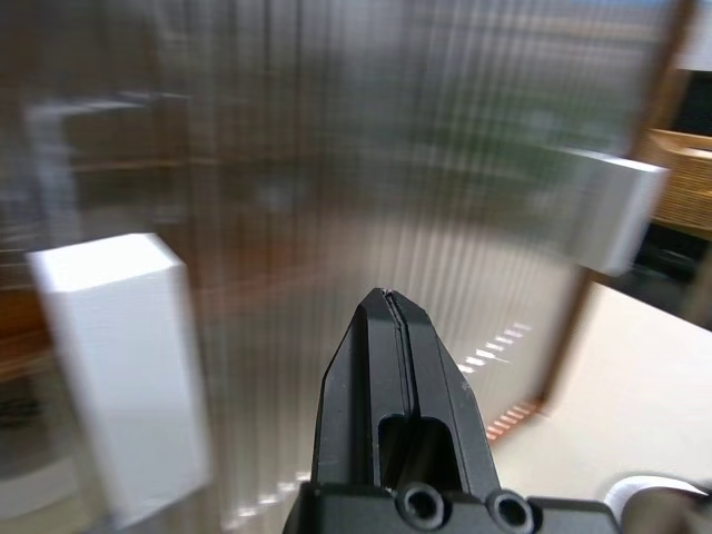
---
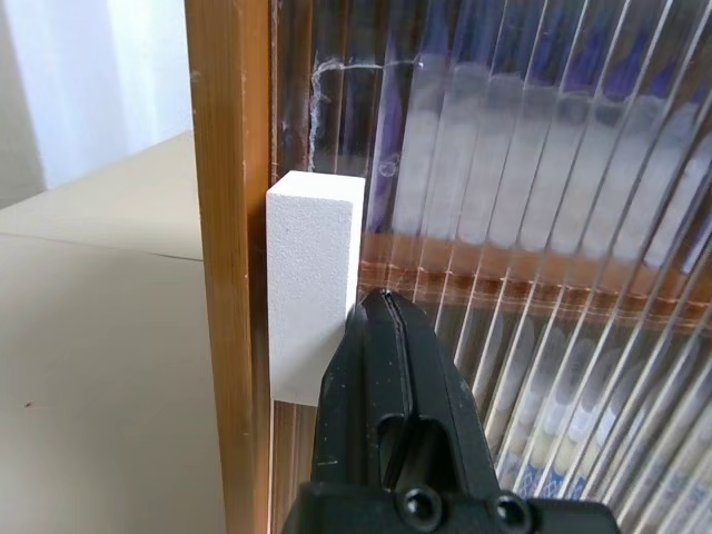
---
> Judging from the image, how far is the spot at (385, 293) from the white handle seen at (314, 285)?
1.9 centimeters
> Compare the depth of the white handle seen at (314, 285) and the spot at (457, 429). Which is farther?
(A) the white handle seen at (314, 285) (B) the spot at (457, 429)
(A)
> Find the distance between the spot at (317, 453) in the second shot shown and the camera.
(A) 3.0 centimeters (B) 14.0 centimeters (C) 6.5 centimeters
(C)
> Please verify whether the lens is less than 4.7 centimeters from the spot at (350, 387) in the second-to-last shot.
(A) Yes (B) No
(B)
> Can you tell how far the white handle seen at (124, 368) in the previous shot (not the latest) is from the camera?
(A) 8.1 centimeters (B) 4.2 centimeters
(A)
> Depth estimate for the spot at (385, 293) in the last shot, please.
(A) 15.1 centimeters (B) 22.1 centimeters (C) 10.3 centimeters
(C)
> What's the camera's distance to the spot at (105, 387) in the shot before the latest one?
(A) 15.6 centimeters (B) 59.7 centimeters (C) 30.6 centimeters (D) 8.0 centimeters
(D)
